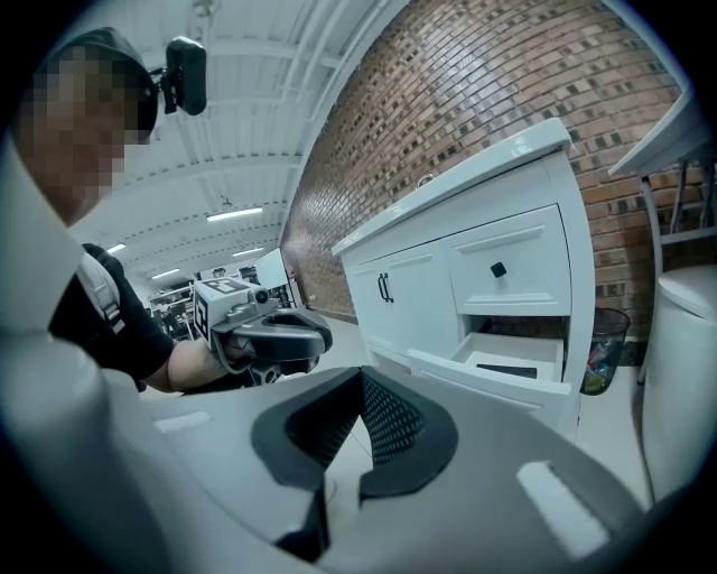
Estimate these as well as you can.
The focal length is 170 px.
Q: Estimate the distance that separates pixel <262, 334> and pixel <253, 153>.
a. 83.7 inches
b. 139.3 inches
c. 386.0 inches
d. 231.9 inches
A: b
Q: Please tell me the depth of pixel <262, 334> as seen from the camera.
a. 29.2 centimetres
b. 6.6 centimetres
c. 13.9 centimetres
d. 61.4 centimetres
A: c
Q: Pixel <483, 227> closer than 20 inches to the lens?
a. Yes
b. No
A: a
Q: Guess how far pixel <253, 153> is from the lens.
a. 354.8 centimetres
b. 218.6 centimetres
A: b
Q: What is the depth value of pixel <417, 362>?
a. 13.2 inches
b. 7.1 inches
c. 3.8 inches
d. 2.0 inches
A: a
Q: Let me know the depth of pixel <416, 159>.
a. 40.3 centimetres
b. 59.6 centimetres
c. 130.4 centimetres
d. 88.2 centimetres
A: d
